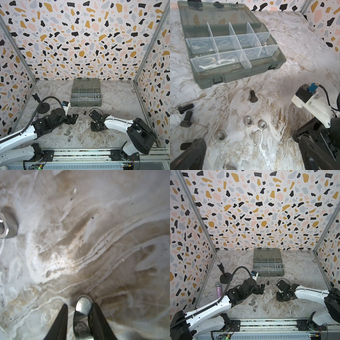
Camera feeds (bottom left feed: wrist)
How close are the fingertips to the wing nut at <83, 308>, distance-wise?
0.3 cm.
